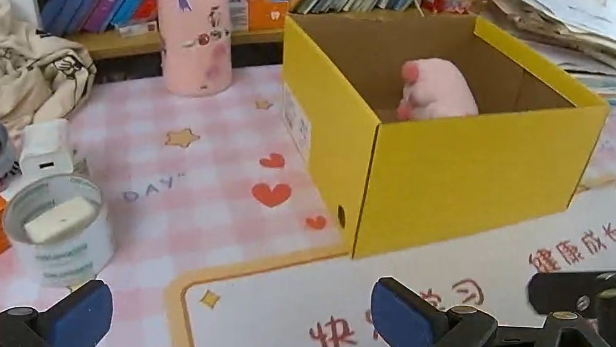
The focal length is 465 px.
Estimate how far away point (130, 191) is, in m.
0.412
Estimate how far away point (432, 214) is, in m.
0.330
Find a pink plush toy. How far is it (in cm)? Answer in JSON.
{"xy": [441, 93], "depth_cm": 42.9}
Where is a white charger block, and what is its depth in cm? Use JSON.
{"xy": [47, 149], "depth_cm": 35.1}
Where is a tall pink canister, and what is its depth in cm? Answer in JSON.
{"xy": [194, 21], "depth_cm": 49.7}
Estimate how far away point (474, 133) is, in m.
0.289
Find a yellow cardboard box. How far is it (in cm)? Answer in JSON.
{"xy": [477, 173], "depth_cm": 31.4}
